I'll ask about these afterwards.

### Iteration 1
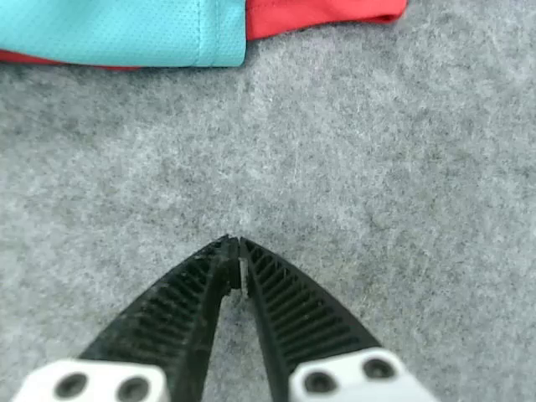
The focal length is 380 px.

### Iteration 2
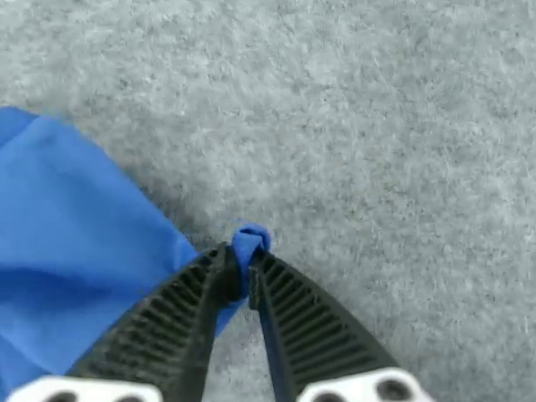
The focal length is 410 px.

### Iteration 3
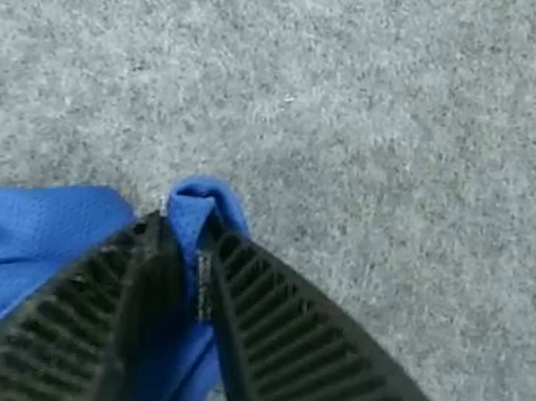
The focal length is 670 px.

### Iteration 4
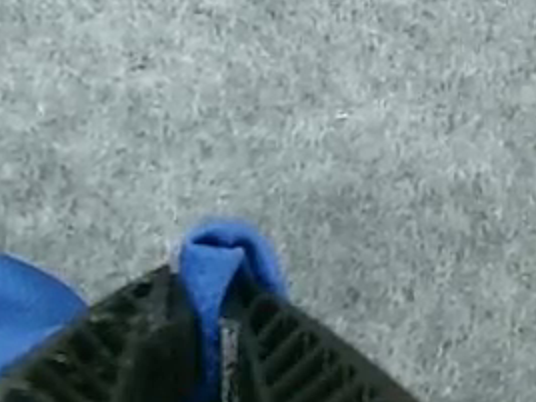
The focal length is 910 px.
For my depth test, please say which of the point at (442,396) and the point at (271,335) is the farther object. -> point at (442,396)
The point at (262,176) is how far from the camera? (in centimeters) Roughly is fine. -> 17
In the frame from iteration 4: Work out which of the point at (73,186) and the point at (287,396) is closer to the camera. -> point at (287,396)
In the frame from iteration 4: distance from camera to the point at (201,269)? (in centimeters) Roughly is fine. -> 14
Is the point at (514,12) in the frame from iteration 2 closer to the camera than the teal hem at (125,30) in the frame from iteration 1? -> nope
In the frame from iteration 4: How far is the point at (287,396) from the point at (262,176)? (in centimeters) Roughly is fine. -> 7
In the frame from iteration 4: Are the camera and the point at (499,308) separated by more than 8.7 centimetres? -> yep
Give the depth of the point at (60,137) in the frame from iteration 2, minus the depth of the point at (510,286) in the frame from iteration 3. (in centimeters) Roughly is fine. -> -5
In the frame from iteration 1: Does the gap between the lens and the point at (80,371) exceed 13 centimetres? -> nope
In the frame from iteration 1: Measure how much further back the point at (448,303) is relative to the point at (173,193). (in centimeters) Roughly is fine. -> 2
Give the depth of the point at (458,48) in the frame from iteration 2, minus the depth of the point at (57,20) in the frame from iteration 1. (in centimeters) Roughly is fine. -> 8
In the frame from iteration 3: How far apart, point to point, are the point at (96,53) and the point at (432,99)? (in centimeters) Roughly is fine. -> 9
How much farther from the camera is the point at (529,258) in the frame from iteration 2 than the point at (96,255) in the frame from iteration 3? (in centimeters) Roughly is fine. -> 6
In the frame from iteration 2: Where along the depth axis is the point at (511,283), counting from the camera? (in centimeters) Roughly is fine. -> 17
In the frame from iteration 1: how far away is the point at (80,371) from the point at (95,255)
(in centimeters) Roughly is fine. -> 6
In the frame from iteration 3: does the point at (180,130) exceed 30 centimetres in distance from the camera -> nope
